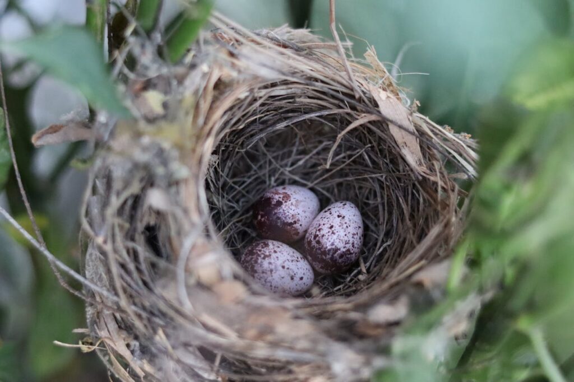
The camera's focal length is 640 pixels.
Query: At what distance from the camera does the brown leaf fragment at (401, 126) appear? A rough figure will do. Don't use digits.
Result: Fourteen centimetres.
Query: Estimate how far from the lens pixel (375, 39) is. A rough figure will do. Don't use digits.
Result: Seventeen centimetres.
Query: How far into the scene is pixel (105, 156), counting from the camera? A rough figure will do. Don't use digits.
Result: Eleven centimetres.
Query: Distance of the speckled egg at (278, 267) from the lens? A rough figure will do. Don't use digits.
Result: Fifteen centimetres.
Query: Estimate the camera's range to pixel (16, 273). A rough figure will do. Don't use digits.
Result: Eighteen centimetres.
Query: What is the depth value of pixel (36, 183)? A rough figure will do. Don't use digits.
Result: Sixteen centimetres.
